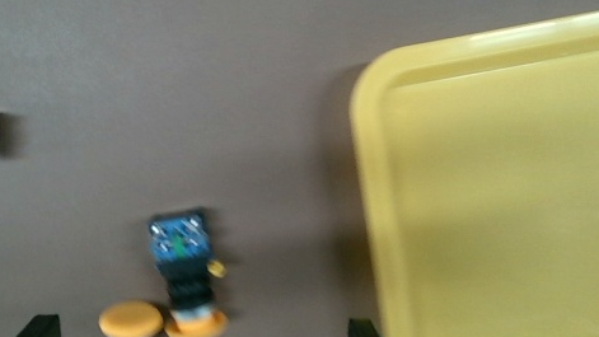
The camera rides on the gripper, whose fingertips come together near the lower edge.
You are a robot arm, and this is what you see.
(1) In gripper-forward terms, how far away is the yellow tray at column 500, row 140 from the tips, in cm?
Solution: 15.9 cm
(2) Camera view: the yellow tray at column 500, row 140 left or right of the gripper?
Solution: Right
